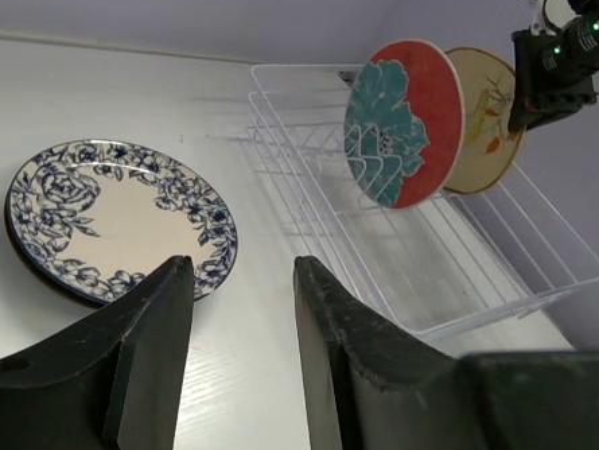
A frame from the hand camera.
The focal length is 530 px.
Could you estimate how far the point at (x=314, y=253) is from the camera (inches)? Roughly 25.5 in from the viewpoint.
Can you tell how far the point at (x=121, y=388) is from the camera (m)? Its depth is about 0.076 m.
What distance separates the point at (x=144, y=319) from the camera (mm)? 95 mm or so.
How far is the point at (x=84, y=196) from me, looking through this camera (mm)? Somewhere near 488 mm.
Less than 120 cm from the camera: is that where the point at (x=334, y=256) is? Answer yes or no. yes
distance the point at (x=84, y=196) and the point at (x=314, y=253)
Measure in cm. Around 28.2 cm.
